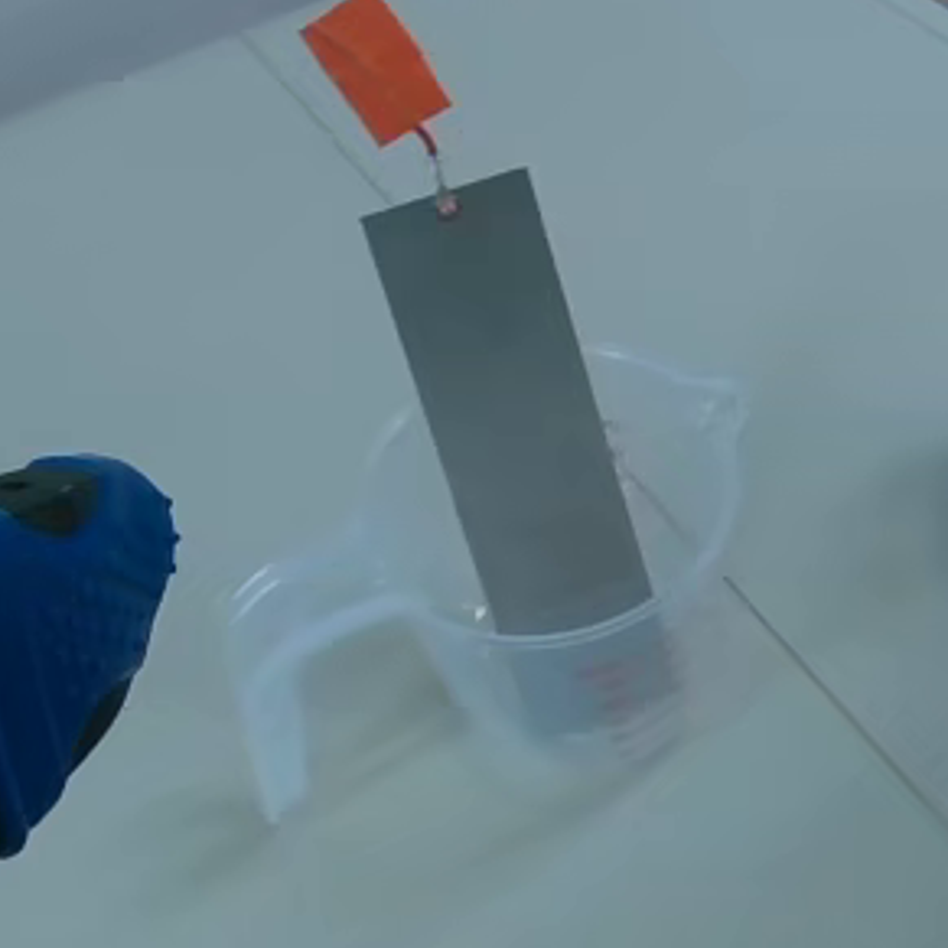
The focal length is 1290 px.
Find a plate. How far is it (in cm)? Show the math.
Position in the image: (506, 412)
Edge pixels: (430, 434), (591, 382)
Size in the image = √((591 - 430)² + (434 - 382)²) = 169 px
Physical size ≈ 4.4 cm
Depth = focal length × physical size / size in the image = 1290 × 4.4 / 169 = 33.6 cm
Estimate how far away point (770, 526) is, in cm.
40.5
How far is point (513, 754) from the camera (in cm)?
36.1
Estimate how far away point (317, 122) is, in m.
0.561
